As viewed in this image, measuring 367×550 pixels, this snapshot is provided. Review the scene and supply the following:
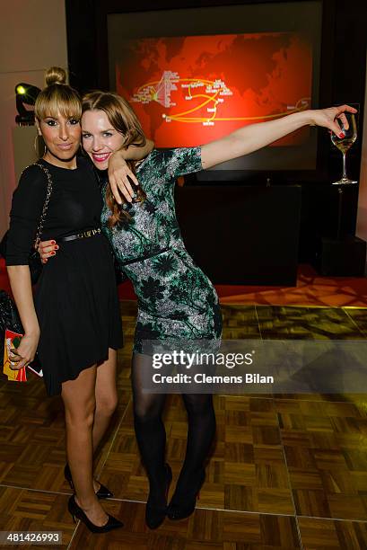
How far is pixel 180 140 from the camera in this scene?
245 inches

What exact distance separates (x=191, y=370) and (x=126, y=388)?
130cm

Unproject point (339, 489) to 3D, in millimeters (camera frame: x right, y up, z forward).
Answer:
(642, -881, 1945)

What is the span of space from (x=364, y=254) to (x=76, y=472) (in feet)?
14.3

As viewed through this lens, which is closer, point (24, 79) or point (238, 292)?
point (238, 292)

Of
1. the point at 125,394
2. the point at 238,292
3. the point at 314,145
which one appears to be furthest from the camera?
the point at 314,145

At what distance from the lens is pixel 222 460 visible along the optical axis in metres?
2.14

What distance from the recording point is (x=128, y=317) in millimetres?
4012

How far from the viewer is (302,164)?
19.7 ft

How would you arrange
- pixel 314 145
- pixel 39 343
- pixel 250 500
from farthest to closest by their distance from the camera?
pixel 314 145 → pixel 250 500 → pixel 39 343

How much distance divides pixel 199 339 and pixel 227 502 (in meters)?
0.75

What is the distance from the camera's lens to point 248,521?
177cm

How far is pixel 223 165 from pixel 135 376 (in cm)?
491

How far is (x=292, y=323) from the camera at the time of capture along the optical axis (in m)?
3.85

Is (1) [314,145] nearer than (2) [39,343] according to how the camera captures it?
No

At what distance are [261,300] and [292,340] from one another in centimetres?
101

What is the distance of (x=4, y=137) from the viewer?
22.5 feet

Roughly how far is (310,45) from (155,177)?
5127 millimetres

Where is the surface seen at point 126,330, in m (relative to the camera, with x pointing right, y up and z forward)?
(-0.44, -0.43, 3.72)

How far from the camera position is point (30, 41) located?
21.3ft

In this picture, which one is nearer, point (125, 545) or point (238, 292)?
point (125, 545)

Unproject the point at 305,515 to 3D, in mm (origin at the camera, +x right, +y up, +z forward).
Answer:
(465, -915, 1803)

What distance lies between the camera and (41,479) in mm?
2006
